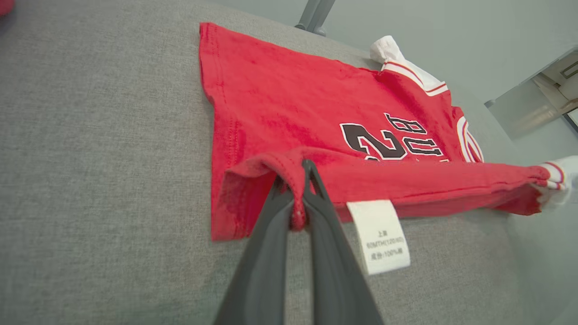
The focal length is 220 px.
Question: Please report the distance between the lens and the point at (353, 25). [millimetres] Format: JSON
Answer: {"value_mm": 657}

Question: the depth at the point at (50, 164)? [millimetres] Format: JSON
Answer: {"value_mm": 132}

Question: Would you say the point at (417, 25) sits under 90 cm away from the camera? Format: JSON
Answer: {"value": true}

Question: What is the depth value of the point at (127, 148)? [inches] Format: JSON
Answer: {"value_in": 6.0}

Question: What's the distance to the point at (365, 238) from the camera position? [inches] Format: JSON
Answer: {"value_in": 3.9}

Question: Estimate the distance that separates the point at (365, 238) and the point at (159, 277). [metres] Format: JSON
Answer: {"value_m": 0.120}

